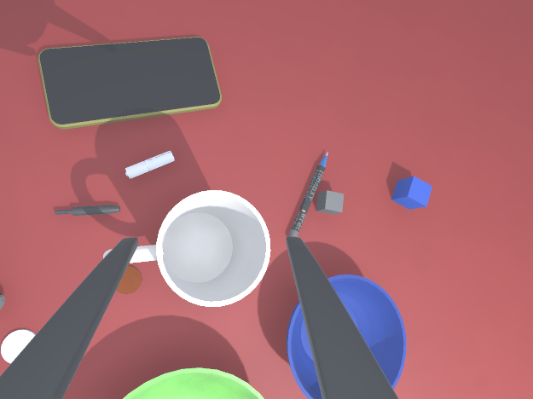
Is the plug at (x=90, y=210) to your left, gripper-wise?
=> yes
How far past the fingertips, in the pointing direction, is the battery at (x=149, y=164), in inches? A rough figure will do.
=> roughly 7in
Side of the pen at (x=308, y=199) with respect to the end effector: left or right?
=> right
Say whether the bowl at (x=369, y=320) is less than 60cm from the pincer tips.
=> yes
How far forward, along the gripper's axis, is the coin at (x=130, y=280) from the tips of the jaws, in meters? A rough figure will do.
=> roughly 0.12m
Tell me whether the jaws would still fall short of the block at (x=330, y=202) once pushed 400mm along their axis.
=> no
